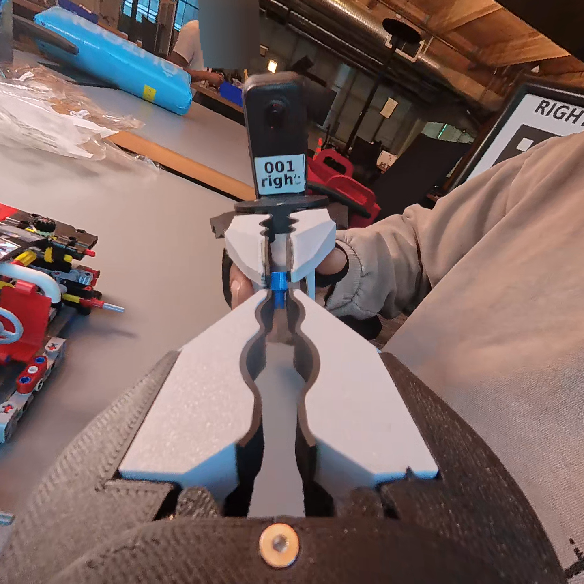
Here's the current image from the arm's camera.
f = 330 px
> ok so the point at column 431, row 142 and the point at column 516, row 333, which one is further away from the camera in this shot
the point at column 431, row 142
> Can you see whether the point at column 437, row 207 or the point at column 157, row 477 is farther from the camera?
the point at column 437, row 207
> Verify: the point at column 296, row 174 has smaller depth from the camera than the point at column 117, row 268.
yes
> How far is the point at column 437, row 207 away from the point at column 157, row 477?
43.0 cm
